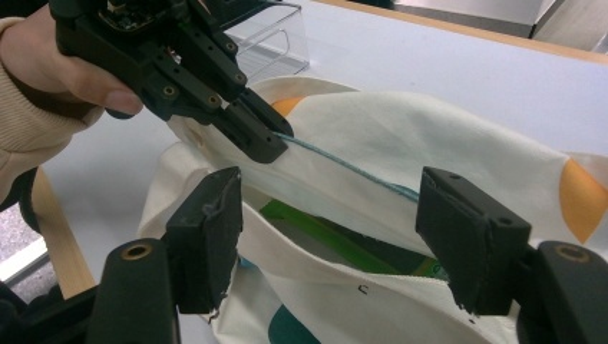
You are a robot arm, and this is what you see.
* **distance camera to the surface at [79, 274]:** 28.2 centimeters
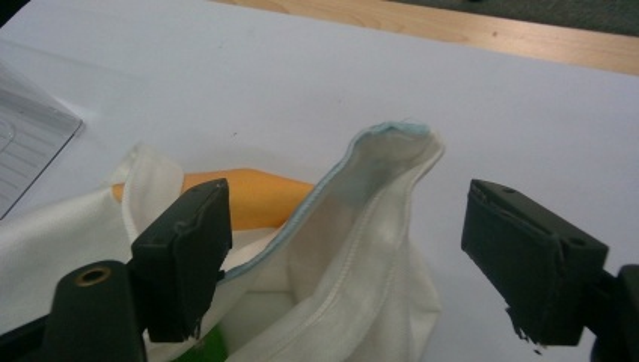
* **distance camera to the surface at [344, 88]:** 24.6 centimeters
